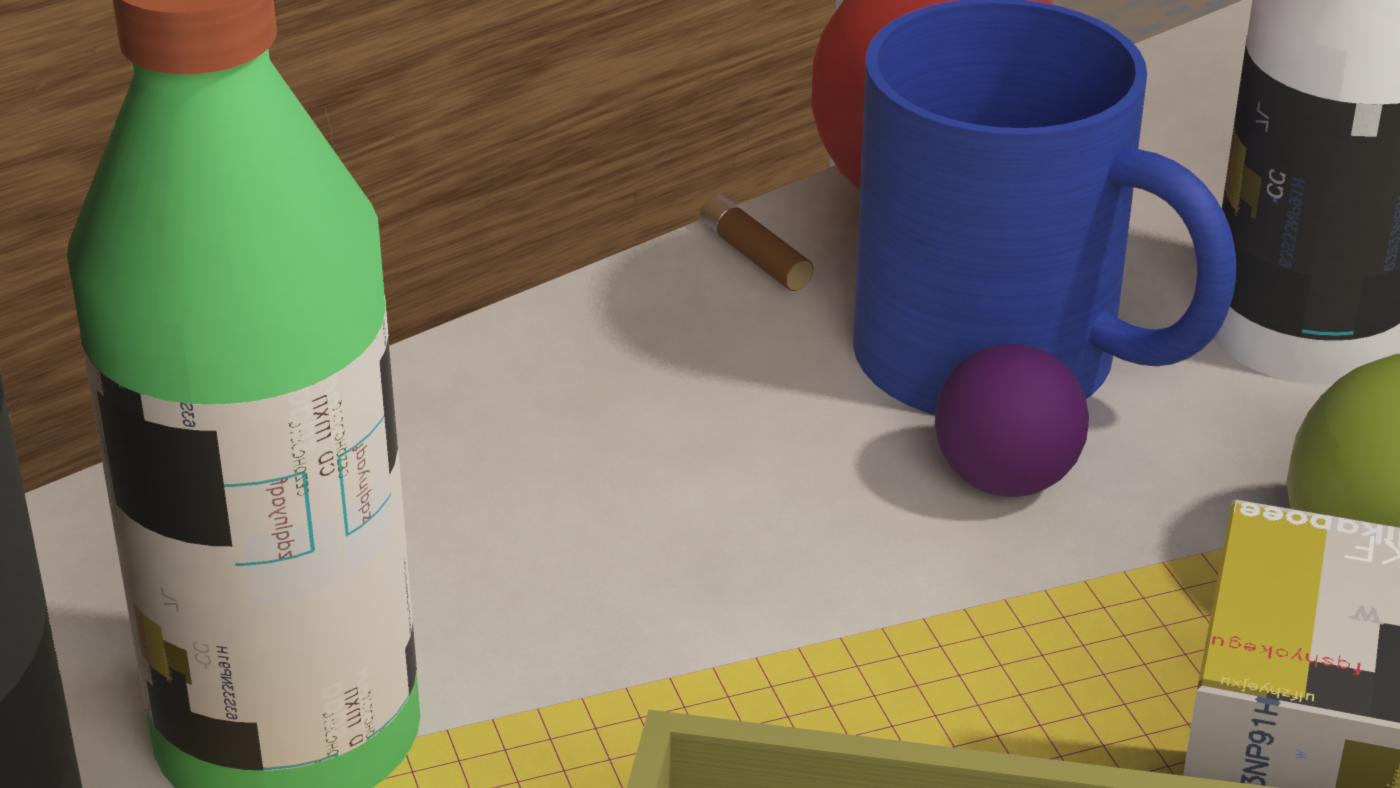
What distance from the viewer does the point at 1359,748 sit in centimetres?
49.2

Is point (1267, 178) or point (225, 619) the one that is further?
point (1267, 178)

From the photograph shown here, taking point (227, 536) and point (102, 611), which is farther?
point (102, 611)

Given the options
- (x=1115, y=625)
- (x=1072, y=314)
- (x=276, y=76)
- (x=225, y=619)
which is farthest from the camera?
(x=1072, y=314)

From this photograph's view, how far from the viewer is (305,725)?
21.85 inches

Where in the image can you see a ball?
[1011, 420]

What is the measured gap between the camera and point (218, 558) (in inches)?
20.65

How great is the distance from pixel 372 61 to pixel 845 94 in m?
0.287

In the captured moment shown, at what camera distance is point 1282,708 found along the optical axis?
491mm

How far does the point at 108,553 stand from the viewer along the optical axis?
2.116 feet

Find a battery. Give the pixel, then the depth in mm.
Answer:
[756,242], 747 mm

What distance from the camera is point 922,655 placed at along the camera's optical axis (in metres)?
0.614

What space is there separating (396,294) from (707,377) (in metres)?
0.352

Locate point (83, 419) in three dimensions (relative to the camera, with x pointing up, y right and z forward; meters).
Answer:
(-0.010, -0.235, 0.966)

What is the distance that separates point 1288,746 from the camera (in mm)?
496

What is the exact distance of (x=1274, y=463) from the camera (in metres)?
0.676

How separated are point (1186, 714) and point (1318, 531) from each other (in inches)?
3.18

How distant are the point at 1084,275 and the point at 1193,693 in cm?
12.4

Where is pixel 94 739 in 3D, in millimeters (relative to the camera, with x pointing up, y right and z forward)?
(-81, -141, 590)
